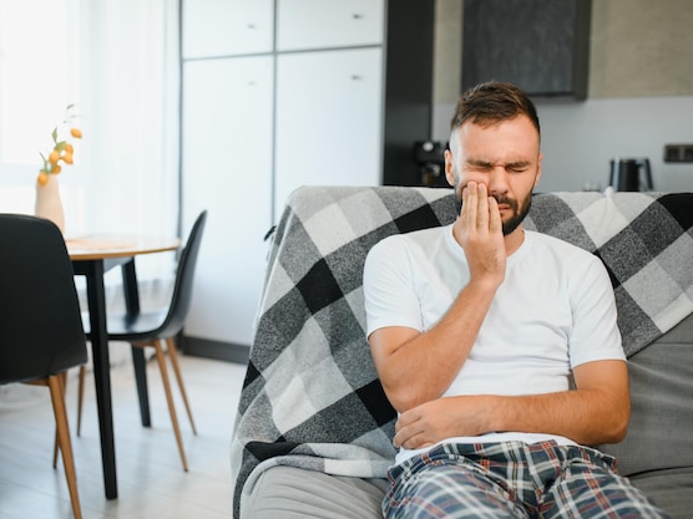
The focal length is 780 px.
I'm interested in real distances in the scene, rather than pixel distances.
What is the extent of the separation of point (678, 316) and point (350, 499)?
793 millimetres

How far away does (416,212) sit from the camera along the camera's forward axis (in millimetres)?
1793

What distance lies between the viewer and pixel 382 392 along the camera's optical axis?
1660 mm

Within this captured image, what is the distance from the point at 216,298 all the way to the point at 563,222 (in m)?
2.75

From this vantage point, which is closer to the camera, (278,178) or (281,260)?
(281,260)

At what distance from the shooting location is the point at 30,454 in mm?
2761

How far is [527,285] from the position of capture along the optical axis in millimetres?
1528

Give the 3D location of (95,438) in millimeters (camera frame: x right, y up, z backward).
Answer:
(-956, -684, -2953)

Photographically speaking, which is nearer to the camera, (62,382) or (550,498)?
(550,498)

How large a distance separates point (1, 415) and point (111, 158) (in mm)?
1353

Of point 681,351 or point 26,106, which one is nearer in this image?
point 681,351

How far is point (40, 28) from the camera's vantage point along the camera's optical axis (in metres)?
3.45

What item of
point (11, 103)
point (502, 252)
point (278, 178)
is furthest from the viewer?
point (278, 178)

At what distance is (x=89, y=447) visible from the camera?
2.86m

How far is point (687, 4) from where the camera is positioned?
142 inches

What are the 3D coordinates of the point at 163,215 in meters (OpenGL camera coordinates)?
(-0.98, 0.23, -4.17)

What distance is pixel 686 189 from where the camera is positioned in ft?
12.0

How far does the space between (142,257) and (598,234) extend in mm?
2827

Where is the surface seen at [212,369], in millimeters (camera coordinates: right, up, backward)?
(-694, -568, -4026)

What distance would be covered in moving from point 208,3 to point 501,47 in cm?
156

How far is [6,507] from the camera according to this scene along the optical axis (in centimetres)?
233

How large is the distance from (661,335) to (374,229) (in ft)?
2.14

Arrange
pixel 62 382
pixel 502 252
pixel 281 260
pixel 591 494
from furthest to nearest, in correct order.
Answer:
pixel 62 382
pixel 281 260
pixel 502 252
pixel 591 494
